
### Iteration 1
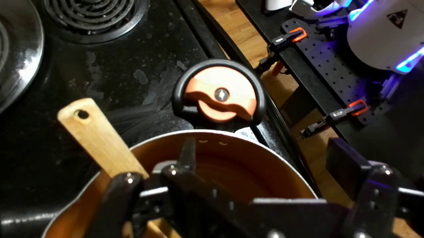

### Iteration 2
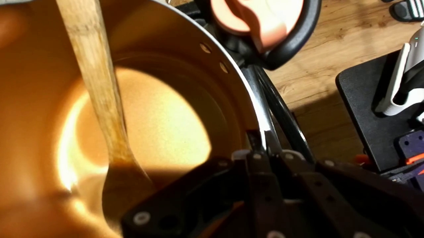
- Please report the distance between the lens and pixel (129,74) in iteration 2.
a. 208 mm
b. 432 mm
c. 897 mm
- a.
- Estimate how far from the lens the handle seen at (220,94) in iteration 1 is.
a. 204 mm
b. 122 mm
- a.
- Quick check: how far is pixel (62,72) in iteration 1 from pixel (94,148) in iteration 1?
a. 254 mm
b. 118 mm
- a.
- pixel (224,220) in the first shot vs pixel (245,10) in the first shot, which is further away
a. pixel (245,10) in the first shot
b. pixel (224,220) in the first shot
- a.
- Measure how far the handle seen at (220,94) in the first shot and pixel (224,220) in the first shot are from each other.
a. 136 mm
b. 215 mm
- a.
